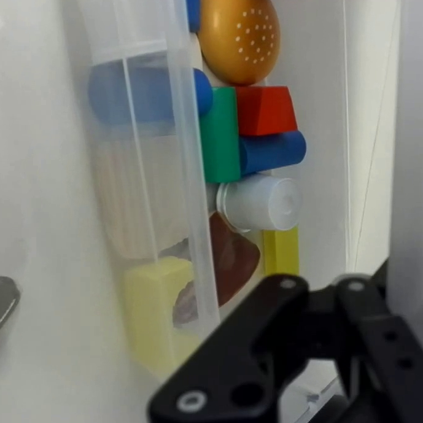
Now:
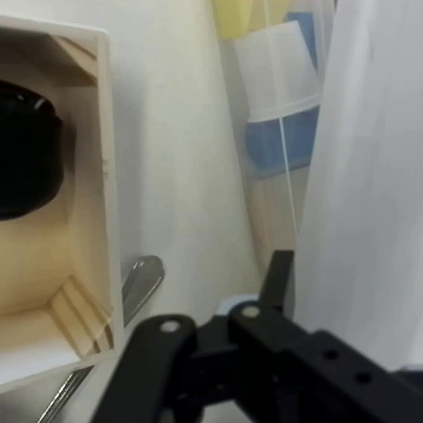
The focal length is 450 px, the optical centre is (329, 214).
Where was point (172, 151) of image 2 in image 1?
[9, 152]
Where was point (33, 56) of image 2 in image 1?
out of view
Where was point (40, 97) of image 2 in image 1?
out of view
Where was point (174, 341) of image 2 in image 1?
on the gripper
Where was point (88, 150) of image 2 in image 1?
out of view
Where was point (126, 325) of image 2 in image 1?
out of view
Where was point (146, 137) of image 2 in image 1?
out of view
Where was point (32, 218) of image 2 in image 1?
out of view
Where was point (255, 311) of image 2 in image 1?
on the gripper
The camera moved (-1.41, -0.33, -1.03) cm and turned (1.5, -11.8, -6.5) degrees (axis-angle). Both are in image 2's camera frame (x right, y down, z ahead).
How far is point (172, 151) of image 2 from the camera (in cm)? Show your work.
Same point in image 1: (9, 152)
Lens distortion: small
Corrected for the turn = (9, 152) rotated by (-1.5, 11.8, 6.5) degrees = (140, 143)
Shift in x = 140 - 172 = -32 px
Pixels from centre = 140 - 329 = -189 px
Depth = (focal length * move right - pixels from centre * move ahead) / shift = (450 * (-1.41) - (-189) * (-1.03)) / (-32) = (-634.5 - 194.67) / (-32) = -829.17 / (-32) = 25.9 cm
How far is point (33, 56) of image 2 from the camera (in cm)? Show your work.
Same point in image 1: out of view, so can't triangulate
Depth by eye: about 18.5 cm
